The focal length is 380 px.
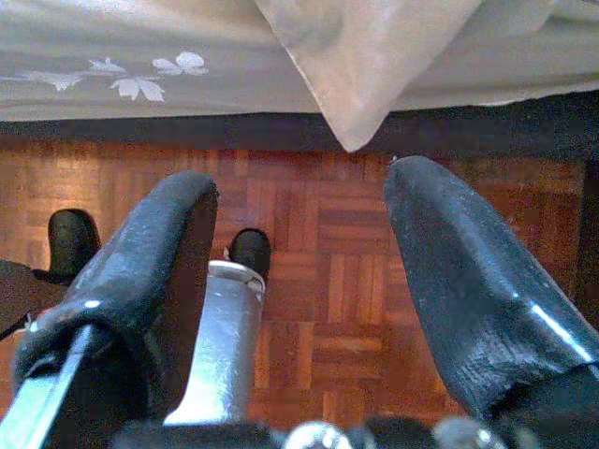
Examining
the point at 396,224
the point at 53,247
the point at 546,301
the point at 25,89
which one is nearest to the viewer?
the point at 546,301

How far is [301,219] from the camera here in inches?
26.94

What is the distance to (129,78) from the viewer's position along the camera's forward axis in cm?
31.3

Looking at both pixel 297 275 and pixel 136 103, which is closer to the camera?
pixel 136 103

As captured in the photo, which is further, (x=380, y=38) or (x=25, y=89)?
(x=25, y=89)

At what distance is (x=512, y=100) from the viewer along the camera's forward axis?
14.58 inches

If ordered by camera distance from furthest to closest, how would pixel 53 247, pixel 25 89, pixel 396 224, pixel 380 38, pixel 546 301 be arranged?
pixel 53 247
pixel 25 89
pixel 380 38
pixel 396 224
pixel 546 301

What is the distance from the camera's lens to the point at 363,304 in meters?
0.705

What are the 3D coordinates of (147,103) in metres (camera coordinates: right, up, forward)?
(-0.153, 0.119, 0.376)

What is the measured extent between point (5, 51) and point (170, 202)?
269mm

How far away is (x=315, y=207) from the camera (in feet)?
2.234

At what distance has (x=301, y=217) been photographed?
2.244 ft

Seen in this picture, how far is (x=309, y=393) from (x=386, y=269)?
0.950ft

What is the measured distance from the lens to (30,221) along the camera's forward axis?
2.198 ft

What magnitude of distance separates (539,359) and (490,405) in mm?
12

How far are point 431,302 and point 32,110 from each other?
0.432m

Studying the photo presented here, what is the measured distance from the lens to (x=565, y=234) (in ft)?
2.374

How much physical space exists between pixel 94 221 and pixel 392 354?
0.609 meters

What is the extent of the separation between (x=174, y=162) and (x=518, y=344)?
65.5cm

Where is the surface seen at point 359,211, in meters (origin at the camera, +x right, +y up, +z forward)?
(0.111, 0.016, 0.681)

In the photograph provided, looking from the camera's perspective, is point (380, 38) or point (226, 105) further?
point (226, 105)

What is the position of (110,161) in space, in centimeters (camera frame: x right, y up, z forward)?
(-33.0, 10.4, 65.1)

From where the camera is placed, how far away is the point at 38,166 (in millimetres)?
653
